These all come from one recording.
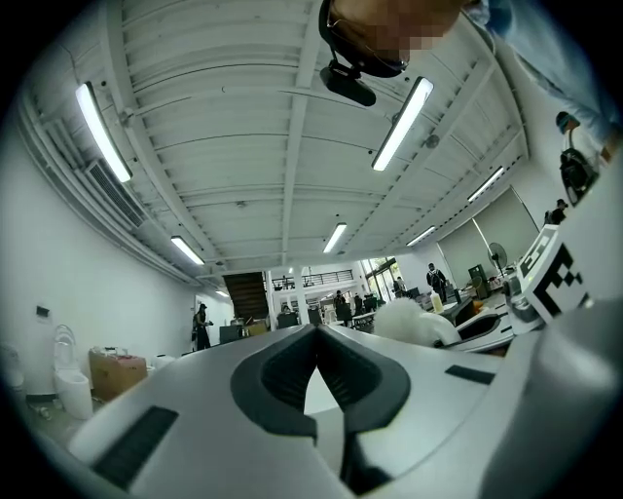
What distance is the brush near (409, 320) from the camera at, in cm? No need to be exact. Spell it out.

Fifteen centimetres.

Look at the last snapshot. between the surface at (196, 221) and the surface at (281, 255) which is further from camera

The surface at (281, 255).

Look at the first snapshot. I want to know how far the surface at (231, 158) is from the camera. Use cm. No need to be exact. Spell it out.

One hundred forty-seven centimetres.

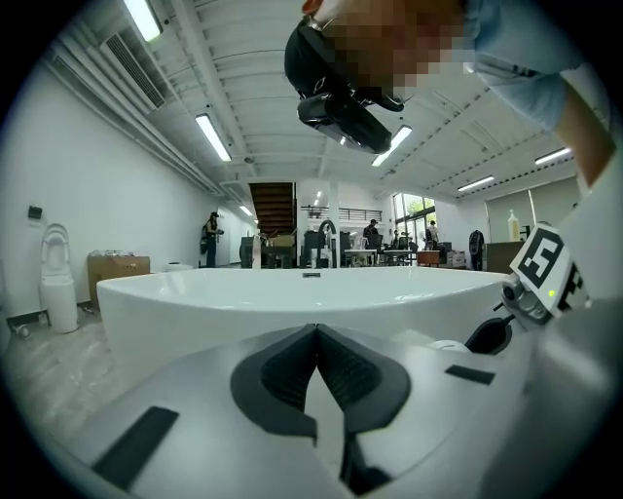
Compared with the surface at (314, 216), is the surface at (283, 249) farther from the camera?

No.

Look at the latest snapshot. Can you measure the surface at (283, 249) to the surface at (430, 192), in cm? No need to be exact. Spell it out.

Five hundred nineteen centimetres.

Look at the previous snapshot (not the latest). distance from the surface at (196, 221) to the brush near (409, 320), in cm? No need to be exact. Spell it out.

Three hundred eleven centimetres.

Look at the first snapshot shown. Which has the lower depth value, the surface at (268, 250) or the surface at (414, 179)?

The surface at (414, 179).

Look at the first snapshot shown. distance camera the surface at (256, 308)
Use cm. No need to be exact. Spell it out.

Five hundred three centimetres.

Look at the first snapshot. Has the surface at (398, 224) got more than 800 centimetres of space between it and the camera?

No.

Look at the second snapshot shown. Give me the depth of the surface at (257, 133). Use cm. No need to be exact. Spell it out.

Two hundred twenty centimetres.

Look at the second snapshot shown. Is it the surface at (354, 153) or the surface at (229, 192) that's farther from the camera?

The surface at (229, 192).

